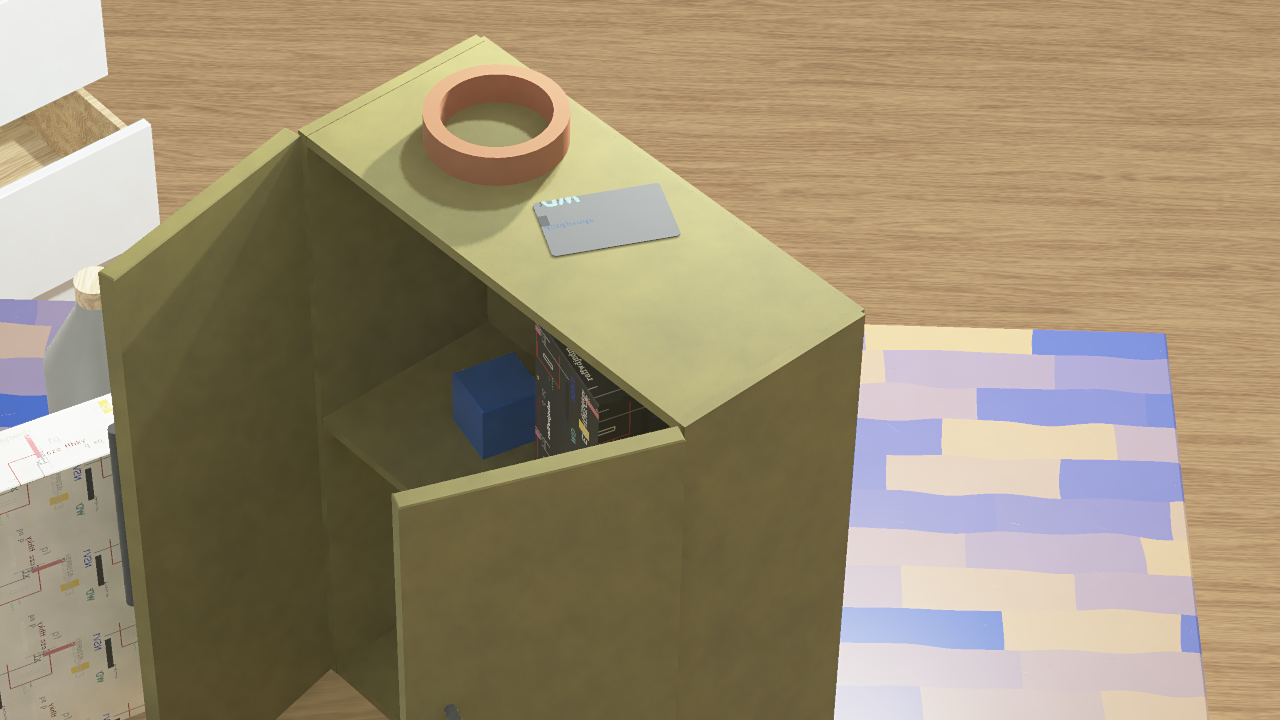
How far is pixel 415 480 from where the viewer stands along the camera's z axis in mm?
2644

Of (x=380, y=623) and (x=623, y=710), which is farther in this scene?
(x=380, y=623)

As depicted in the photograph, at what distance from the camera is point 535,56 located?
4.757 metres

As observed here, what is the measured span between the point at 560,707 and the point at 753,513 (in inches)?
6.93

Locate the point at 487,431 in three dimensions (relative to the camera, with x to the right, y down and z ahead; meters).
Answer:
(-0.107, 0.050, 2.642)

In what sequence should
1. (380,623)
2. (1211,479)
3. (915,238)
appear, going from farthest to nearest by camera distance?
1. (915,238)
2. (1211,479)
3. (380,623)

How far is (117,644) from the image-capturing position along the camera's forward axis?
2.777m

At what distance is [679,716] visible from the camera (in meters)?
2.499

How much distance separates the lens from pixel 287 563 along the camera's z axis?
2.746m

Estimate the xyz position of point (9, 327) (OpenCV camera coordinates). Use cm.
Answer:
(-52.5, -2.7, 315.2)

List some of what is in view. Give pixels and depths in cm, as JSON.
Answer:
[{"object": "card", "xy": [606, 219], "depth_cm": 245.4}]

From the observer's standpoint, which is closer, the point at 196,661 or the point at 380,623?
the point at 196,661

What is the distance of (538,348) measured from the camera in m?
2.536

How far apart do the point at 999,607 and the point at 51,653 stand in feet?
2.401

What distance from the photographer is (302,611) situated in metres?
2.795

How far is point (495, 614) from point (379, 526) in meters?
0.470

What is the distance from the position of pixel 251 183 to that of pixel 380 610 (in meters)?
0.491

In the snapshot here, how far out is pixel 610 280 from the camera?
2412 mm
